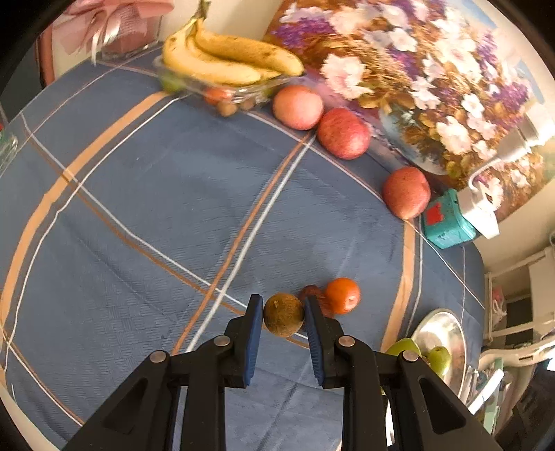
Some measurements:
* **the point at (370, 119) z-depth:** 28 cm.
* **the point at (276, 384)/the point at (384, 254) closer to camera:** The point at (276, 384).
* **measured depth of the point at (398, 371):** 6 cm.
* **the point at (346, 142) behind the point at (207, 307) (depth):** 9 cm.
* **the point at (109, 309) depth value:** 13 cm.
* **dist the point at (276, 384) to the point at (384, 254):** 20 cm.
